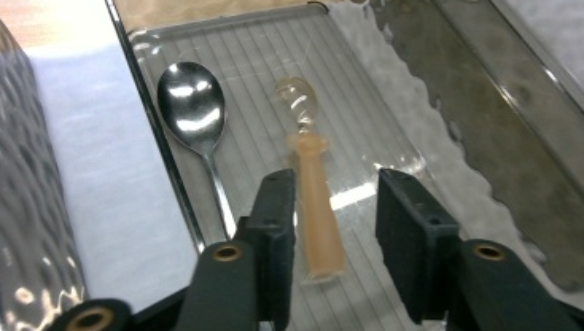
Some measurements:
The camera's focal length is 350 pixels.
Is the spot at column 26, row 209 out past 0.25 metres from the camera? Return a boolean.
False
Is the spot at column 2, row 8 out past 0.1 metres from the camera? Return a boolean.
True
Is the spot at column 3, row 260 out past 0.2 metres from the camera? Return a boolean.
False
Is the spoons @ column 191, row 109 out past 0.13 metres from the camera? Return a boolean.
True
